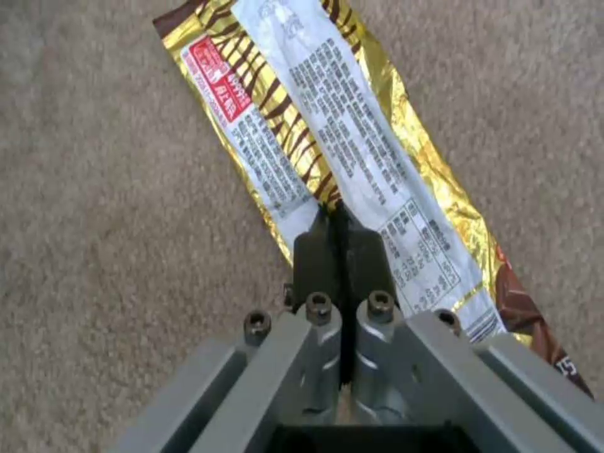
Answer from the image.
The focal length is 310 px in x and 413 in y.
<question>What distance is point (402, 408) from the camera at (mm)?</question>
<answer>The depth is 87 millimetres.</answer>
<question>Find the depth of point (491, 304). In mm, please.</question>
<answer>The camera is 120 millimetres from point (491, 304).</answer>
<question>What's the 3D distance point (550, 31) to point (306, 109) (mm)?</question>
<answer>Looks like 110 millimetres.</answer>
<question>What's the camera's distance to point (437, 109) (mm)?</question>
<answer>That's 135 millimetres.</answer>
<question>Compute the depth of point (306, 109) in camera coordinates. In mm, please.</question>
<answer>That's 129 millimetres.</answer>
